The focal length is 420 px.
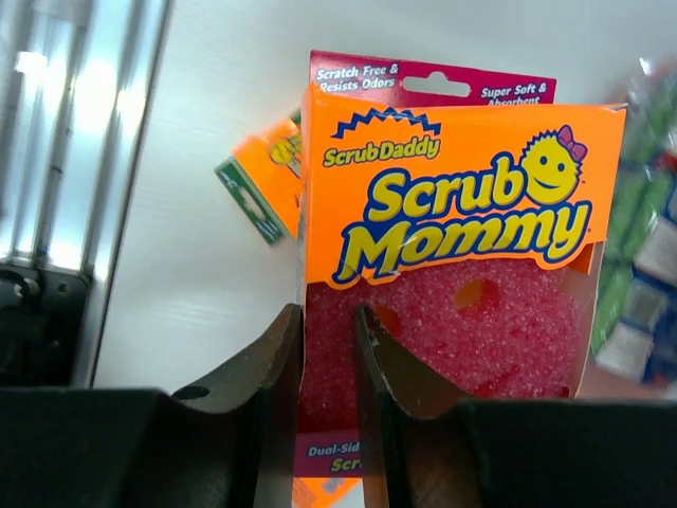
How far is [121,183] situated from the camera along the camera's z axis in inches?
11.23

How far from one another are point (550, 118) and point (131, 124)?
26.3cm

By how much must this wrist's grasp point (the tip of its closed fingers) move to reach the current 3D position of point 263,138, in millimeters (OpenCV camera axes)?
(-44, -96, 115)

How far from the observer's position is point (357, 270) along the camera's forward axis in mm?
129

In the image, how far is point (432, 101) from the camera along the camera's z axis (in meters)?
0.154

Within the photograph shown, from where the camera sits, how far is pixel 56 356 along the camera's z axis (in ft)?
0.939

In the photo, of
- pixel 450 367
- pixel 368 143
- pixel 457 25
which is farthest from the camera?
pixel 457 25

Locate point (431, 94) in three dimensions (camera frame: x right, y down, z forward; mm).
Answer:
(34, -60, 153)

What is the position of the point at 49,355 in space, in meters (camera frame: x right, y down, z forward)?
(-0.201, 0.068, 0.285)

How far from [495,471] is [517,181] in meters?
0.114

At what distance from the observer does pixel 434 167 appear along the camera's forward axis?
12.4cm

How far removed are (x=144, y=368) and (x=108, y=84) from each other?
0.202 metres

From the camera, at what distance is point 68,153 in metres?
0.274

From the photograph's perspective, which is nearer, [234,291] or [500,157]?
[500,157]

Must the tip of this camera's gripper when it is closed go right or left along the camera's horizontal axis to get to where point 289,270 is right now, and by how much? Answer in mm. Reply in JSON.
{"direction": "left", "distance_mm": 35}

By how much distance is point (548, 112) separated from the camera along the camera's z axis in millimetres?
127

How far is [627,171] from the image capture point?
0.322 meters

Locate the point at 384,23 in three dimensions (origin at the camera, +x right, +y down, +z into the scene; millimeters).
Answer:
(36, -180, 317)

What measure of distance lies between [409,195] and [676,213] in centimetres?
28.8

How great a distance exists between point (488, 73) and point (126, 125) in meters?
0.238

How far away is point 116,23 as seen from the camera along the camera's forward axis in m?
0.270

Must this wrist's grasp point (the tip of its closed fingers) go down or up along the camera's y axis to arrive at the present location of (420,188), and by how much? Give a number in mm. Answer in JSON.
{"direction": "up", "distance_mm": 41}

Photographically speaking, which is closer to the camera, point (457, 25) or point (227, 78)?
point (227, 78)

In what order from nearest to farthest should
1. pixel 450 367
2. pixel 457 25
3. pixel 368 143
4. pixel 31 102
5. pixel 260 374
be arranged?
pixel 260 374, pixel 368 143, pixel 450 367, pixel 31 102, pixel 457 25

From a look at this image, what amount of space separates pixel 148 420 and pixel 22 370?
0.319m

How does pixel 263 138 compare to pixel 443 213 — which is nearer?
pixel 443 213

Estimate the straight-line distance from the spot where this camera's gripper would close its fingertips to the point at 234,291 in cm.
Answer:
18.5
